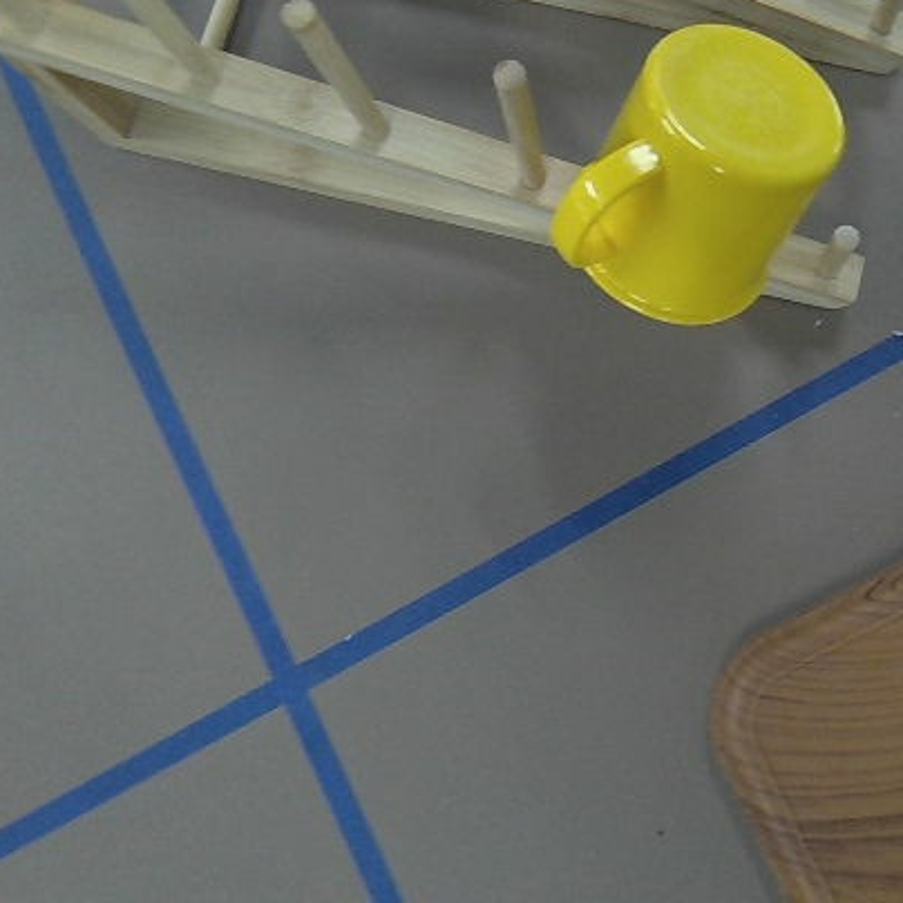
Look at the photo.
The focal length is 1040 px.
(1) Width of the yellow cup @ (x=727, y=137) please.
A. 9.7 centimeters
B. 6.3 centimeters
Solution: B
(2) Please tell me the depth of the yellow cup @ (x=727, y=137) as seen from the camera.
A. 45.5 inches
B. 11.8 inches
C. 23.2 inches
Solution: B
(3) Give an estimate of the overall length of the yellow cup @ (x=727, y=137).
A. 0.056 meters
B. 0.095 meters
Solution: B
